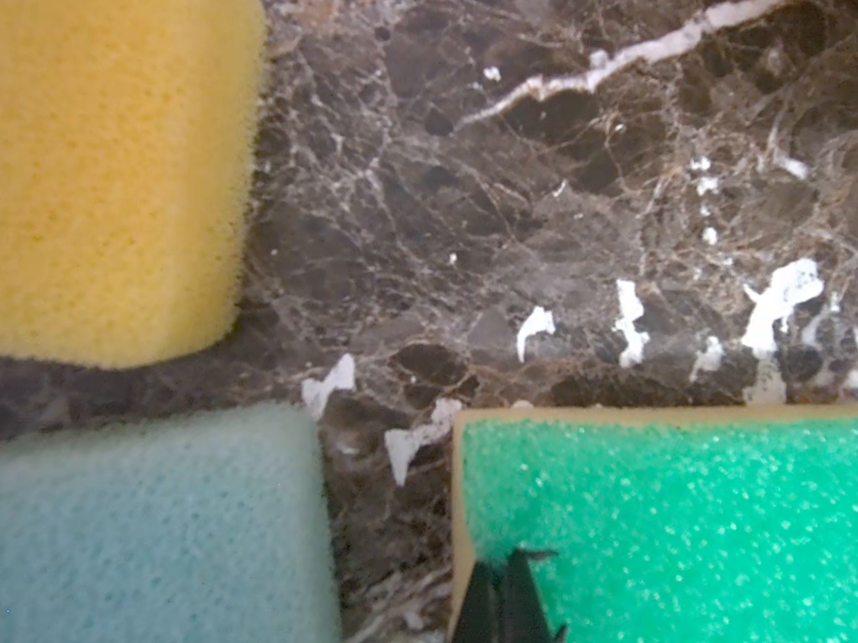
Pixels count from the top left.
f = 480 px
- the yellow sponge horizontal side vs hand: left
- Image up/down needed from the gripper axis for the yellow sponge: up
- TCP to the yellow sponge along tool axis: 1.5 cm
